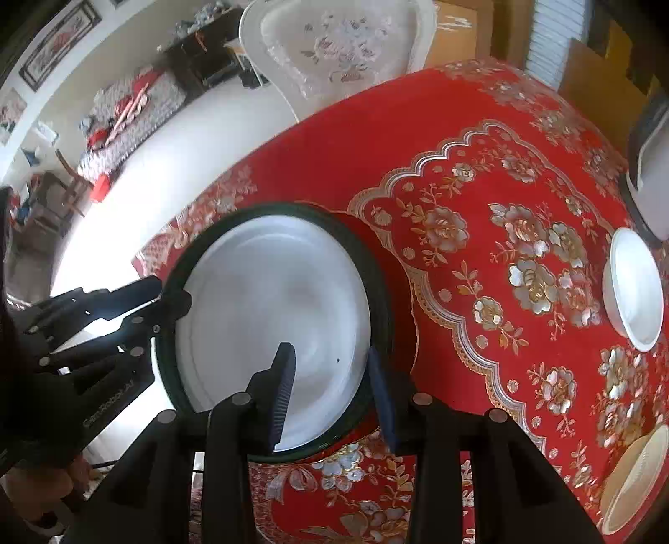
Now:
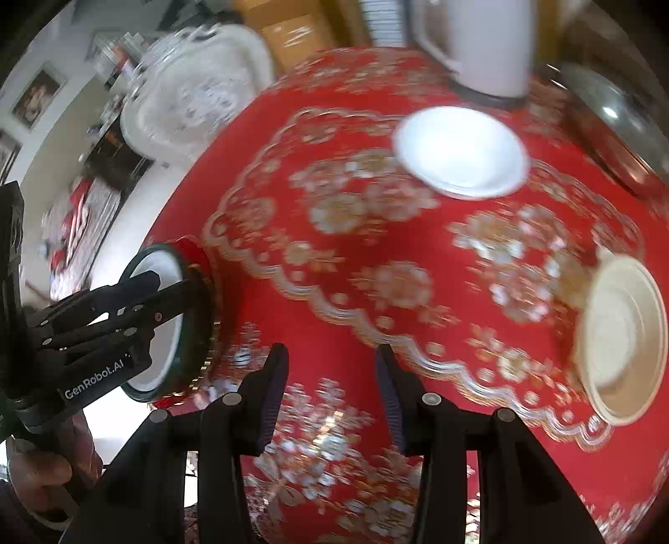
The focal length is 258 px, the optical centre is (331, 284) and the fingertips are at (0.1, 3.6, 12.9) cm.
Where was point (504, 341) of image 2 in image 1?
[587, 457]
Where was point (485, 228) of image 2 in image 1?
[616, 362]
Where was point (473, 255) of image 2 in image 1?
[603, 383]
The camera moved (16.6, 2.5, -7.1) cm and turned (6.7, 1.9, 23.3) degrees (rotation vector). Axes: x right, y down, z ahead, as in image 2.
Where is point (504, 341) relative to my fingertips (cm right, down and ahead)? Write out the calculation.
In image 1: (587, 457)
Lens distortion: too large to triangulate
Depth by eye: about 17.7 cm
Right of the camera: about 14.4 cm
Down from the camera: about 4.8 cm
Offset = (right, down, depth) - fingertips = (14.4, 4.8, 17.7) - (0.1, 3.6, 12.9) = (14.3, 1.2, 4.8) cm
If I closed now, would that point be between the fingertips? no
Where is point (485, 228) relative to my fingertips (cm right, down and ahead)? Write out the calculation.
In image 1: (616, 362)
Lens distortion: too large to triangulate
Depth by eye: about 21.0 cm
Right of the camera: about 14.6 cm
Down from the camera: about -5.3 cm
Offset = (right, down, depth) - fingertips = (14.6, -5.3, 21.0) - (0.1, 3.6, 12.9) = (14.5, -8.9, 8.1) cm
If I closed now, would that point be between the fingertips? no
